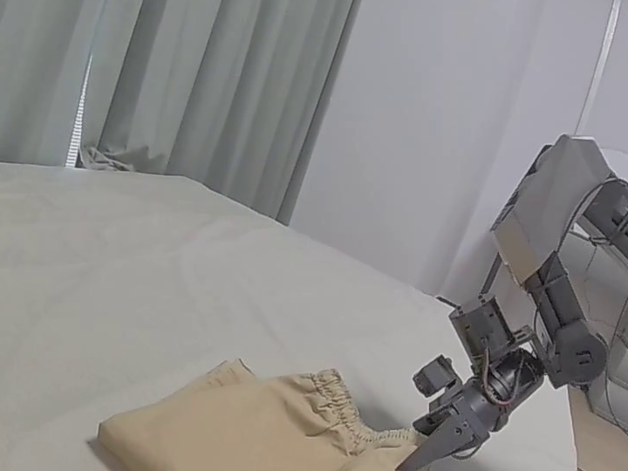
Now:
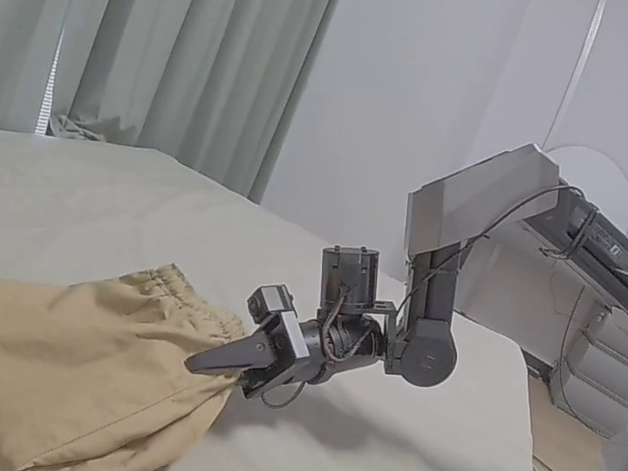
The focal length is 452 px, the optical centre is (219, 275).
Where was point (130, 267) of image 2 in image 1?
[171, 298]
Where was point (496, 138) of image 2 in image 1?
[522, 144]
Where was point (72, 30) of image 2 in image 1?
[98, 63]
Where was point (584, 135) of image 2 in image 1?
[610, 136]
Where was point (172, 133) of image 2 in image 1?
[199, 159]
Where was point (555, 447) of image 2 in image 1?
[599, 458]
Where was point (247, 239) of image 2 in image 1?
[281, 263]
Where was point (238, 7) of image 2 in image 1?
[258, 31]
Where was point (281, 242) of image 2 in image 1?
[314, 265]
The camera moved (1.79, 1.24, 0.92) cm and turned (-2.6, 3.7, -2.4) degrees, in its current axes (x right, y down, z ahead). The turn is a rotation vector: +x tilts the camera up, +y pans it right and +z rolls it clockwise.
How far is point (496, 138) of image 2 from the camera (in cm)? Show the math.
In image 1: (522, 144)
Lens distortion: too large to triangulate
Depth by eye ≈ 226.2 cm
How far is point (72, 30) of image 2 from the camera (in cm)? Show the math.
In image 1: (98, 63)
Lens distortion: too large to triangulate
Depth by eye ≈ 124.0 cm
